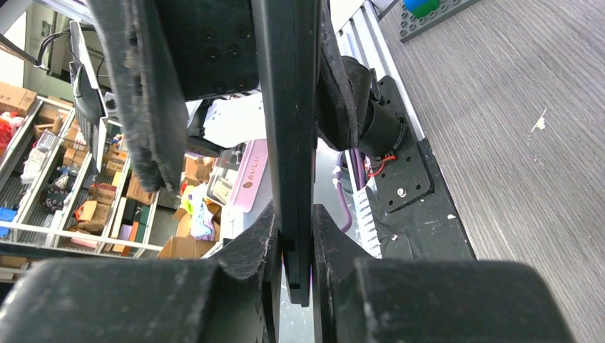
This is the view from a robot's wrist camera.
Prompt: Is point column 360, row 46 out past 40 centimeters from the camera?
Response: Yes.

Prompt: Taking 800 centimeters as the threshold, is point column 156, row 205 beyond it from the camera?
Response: No.

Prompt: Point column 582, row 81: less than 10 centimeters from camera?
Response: No.

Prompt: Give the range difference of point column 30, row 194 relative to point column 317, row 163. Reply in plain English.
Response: About 234.2 centimeters further away.

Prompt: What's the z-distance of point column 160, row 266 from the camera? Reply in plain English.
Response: Point column 160, row 266 sits about 3.4 centimeters away.

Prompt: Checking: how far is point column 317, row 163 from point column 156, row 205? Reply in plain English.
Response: My estimate is 366.5 centimeters.

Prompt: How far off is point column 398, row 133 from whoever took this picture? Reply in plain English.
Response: The depth is 38.2 centimeters.

